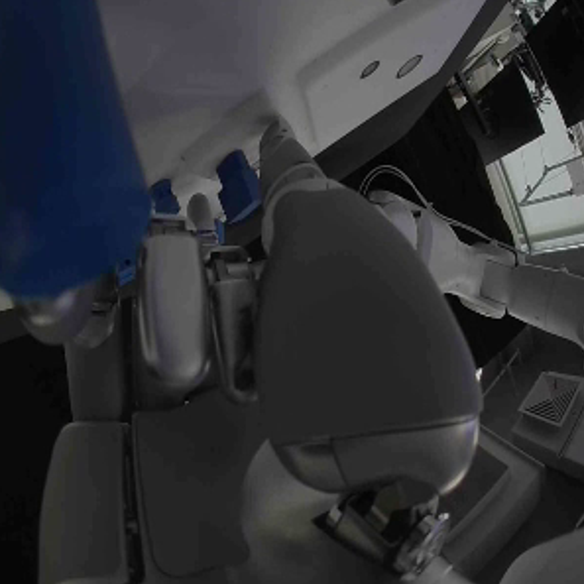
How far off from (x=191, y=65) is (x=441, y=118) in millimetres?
1479

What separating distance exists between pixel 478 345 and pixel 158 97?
1653mm

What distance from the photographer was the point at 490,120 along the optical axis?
1073 mm

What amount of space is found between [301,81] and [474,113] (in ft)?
5.09

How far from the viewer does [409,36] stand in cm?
10.8

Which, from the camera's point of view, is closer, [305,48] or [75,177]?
[75,177]

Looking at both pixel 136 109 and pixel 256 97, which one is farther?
pixel 256 97

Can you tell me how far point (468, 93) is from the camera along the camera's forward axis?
1.06m

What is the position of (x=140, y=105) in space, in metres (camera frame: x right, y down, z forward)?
(-0.050, -0.048, 0.068)

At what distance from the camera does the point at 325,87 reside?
119 mm

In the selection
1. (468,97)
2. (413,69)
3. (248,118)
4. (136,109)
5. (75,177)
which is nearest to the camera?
(75,177)

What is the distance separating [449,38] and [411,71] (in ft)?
0.13

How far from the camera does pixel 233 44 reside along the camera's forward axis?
0.07 meters

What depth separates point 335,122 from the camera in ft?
0.62

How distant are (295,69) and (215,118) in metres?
0.04

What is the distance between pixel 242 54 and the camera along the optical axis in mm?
76

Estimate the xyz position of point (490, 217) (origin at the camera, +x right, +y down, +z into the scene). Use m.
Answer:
(1.030, -0.254, 1.129)

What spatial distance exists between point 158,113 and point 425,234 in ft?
1.26

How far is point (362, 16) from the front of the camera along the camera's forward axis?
8.8cm

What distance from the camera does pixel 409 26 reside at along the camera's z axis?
0.10 meters

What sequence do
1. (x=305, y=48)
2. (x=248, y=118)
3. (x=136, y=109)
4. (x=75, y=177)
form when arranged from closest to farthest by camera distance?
(x=75, y=177)
(x=136, y=109)
(x=305, y=48)
(x=248, y=118)

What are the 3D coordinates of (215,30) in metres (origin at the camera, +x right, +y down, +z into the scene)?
(-0.022, -0.062, 0.060)

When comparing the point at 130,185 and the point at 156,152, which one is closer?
the point at 130,185
